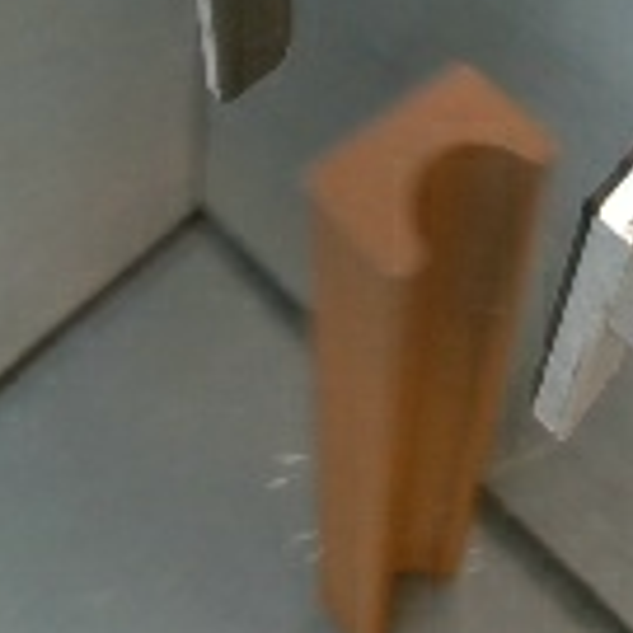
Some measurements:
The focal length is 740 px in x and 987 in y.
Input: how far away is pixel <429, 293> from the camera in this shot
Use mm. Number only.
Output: 178
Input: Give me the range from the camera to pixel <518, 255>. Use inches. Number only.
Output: 6.6
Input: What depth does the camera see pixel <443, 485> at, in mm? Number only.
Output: 229
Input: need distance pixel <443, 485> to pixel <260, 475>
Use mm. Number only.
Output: 86
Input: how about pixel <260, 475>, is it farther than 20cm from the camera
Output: yes
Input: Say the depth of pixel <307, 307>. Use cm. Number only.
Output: 31.8
